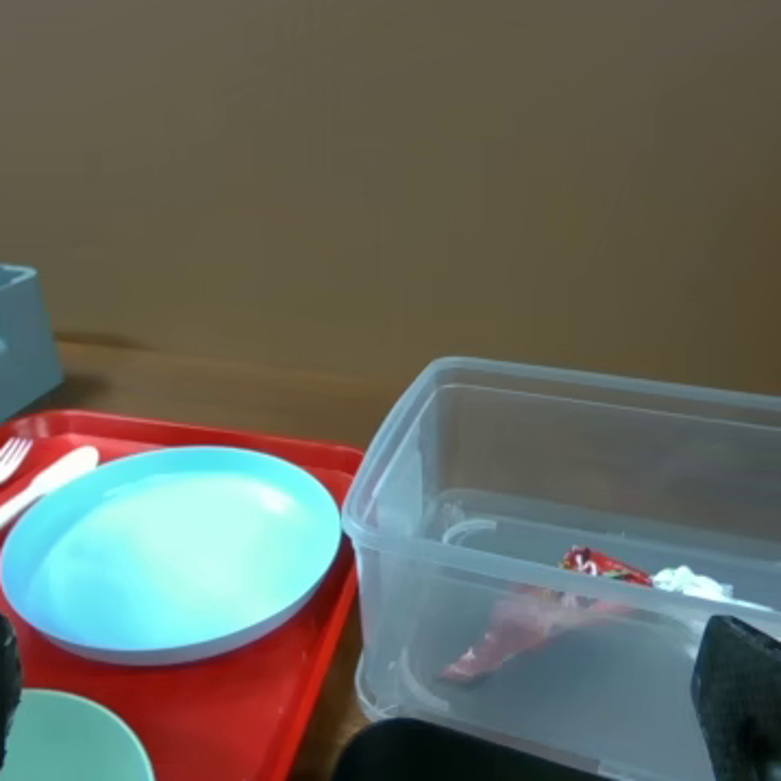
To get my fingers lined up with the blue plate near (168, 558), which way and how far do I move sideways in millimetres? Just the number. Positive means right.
-107
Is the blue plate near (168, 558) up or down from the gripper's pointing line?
down
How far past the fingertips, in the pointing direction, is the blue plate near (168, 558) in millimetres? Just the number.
248
